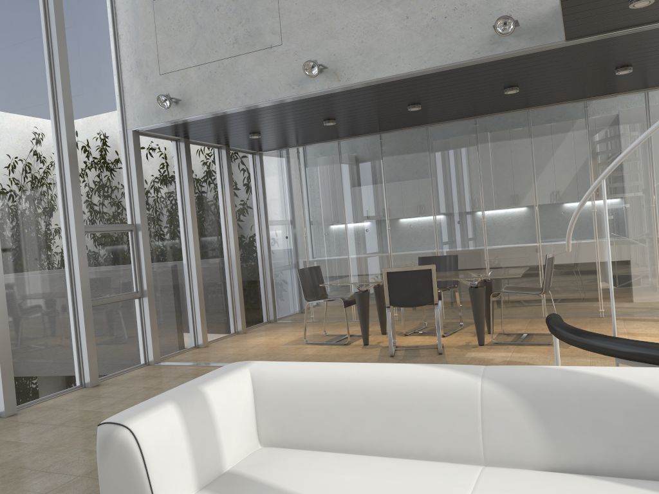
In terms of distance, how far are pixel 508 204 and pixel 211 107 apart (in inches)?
157

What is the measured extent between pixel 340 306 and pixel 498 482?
6.55 metres

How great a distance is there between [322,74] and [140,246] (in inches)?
112

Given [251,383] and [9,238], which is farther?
[9,238]

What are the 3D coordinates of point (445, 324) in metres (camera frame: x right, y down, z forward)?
(1.52, 1.02, 7.52)

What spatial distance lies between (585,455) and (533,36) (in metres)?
3.67

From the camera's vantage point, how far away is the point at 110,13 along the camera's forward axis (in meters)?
6.43

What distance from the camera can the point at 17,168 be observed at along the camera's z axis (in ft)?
17.2

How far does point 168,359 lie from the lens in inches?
267

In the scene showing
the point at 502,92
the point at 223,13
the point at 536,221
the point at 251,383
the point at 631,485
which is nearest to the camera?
the point at 631,485

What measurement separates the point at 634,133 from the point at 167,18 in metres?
5.56

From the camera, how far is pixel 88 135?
6027 millimetres

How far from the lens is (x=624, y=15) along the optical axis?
4.08 metres

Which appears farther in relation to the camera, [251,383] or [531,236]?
[531,236]

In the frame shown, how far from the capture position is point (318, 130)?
756cm

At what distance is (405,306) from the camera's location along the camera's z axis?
19.2ft

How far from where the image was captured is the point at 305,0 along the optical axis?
548cm

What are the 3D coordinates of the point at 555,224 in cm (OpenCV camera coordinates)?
(287, -29, 725)

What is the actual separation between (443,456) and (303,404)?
641mm

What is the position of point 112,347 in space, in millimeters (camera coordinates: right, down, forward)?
(-2329, 1080, 6120)

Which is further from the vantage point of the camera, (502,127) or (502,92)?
(502,127)

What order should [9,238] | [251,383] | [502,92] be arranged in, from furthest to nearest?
[502,92] → [9,238] → [251,383]

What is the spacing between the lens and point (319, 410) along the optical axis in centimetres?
250
